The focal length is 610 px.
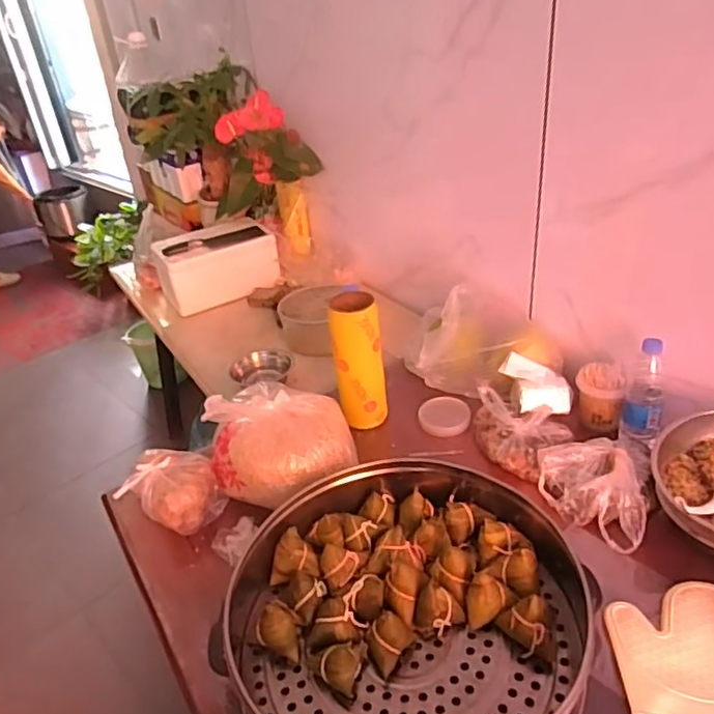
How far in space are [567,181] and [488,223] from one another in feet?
0.758

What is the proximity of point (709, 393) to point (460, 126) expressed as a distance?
2.342ft

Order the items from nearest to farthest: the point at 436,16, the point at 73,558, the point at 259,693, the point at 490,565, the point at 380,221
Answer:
the point at 259,693
the point at 490,565
the point at 436,16
the point at 380,221
the point at 73,558

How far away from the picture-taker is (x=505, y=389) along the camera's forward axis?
120.2 centimetres

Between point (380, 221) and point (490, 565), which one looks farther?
point (380, 221)

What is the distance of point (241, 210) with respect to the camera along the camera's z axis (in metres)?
1.983

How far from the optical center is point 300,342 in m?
1.540

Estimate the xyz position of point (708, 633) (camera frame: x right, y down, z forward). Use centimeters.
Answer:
(45.0, 35.5, 77.7)

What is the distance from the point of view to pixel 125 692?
163.5 cm

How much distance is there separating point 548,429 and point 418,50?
32.92 inches

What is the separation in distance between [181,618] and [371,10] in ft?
4.235

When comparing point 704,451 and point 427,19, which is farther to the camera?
point 427,19

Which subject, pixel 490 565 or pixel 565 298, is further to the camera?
pixel 565 298

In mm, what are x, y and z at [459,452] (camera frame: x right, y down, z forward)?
(194, 181, 1155)

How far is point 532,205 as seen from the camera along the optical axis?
1.204 m

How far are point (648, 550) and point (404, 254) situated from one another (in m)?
0.940

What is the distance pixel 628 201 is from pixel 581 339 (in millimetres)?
284

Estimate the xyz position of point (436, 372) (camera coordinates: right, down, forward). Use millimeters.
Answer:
(169, 33, 1289)

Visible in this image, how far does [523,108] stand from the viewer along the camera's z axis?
1141 millimetres

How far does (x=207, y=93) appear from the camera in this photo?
204.9 centimetres

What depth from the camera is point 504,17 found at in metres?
1.094

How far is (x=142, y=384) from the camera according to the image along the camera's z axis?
9.258ft

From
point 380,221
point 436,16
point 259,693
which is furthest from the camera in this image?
point 380,221
